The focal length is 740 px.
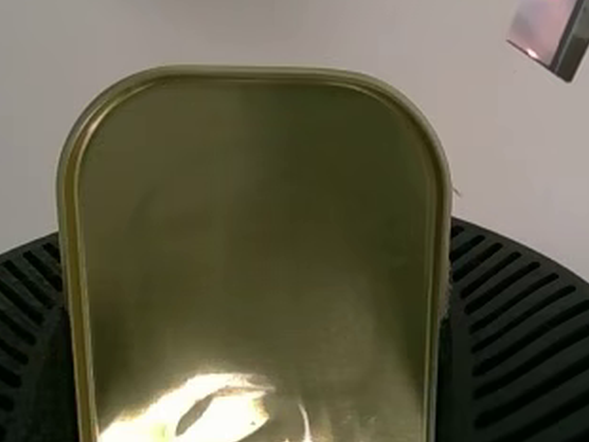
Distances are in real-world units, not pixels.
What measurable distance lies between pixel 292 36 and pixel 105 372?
182 millimetres

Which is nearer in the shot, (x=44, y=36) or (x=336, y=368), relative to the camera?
(x=336, y=368)

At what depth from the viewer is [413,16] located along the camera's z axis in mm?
292

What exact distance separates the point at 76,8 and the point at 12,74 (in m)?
0.027

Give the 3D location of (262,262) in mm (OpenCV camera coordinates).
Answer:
(-5, 6, 106)

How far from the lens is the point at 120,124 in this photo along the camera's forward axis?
0.337 ft

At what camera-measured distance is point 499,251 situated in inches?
4.57

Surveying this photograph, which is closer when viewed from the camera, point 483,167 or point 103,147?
point 103,147

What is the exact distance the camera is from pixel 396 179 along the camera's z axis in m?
0.104

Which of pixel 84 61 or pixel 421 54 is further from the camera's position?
pixel 421 54

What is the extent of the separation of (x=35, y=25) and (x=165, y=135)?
133 mm

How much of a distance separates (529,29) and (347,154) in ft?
0.856

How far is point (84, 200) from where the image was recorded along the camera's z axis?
0.104 meters

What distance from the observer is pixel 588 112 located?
0.381m

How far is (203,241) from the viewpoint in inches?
4.15

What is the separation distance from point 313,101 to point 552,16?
0.274m

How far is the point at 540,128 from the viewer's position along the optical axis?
0.364 m

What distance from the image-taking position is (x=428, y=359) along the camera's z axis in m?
0.107

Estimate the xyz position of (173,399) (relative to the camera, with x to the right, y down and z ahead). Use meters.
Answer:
(-0.018, 0.026, 0.108)

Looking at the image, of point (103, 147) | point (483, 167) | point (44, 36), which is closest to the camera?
point (103, 147)

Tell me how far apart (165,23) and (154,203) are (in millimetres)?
147

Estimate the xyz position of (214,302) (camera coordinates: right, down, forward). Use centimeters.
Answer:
(-1.1, 1.2, 10.7)

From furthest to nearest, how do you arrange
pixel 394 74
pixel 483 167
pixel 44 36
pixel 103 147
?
pixel 483 167 → pixel 394 74 → pixel 44 36 → pixel 103 147
